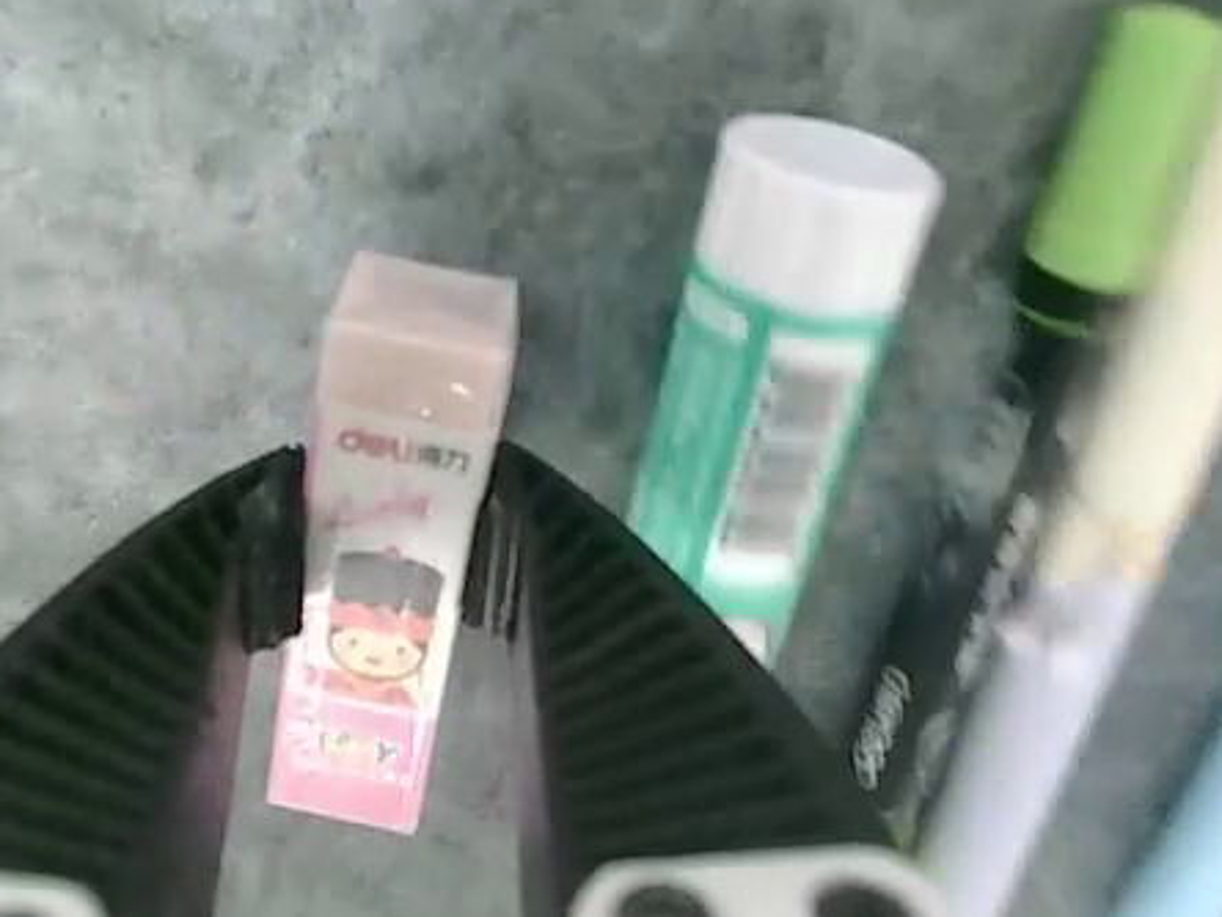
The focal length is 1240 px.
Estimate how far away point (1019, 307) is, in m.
0.132
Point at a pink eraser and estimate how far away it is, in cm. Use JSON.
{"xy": [416, 353], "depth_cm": 11.2}
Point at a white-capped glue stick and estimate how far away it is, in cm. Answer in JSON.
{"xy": [794, 353], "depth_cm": 11.7}
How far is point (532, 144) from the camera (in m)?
0.129
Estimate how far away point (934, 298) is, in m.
0.134
